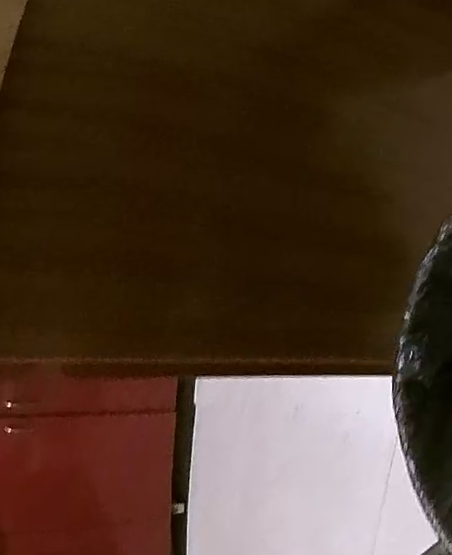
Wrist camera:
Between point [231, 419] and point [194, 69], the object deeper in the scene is point [231, 419].
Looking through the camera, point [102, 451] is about 158.9 cm away.
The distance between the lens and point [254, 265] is 52.4 cm.
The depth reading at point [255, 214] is 51.7 cm.
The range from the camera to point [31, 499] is 147.5 cm.
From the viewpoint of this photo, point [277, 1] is 49.5 cm away.
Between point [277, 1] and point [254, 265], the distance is 28.6 cm.
